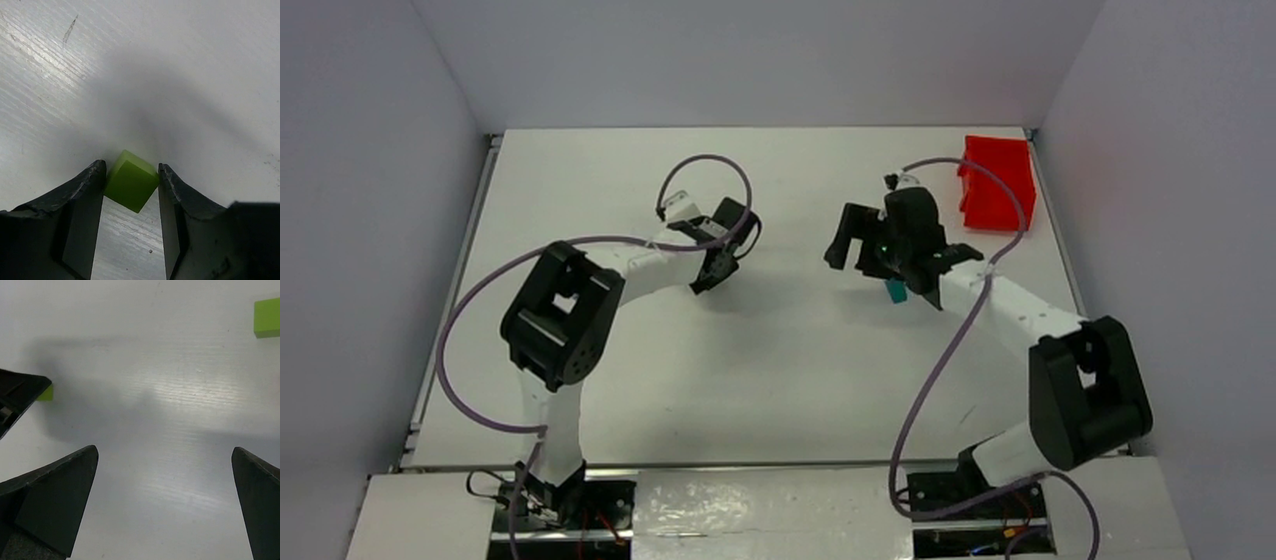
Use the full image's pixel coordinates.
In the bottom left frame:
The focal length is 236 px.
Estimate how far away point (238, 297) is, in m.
0.215
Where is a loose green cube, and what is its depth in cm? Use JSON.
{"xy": [271, 316], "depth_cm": 18.6}
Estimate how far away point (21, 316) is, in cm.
34.1
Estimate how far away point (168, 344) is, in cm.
24.8
